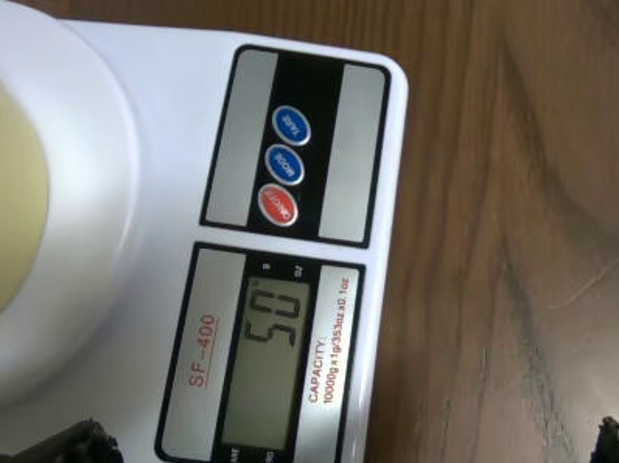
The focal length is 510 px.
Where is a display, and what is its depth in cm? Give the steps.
Position in the image: (272, 319)
Opposite edges: (252, 446), (280, 281)
Size in pixels = √((280 - 252)² + (446 - 281)²) = 167 px
Physical size ≈ 5.1 cm
Distance = focal length · physical size / size in pixels = 510 · 5.1 / 167 = 15.6 cm
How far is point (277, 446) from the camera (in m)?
0.15
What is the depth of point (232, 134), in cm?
17.1
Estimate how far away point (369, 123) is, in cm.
17.5
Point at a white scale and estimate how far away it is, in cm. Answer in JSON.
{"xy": [184, 331], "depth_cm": 15.8}
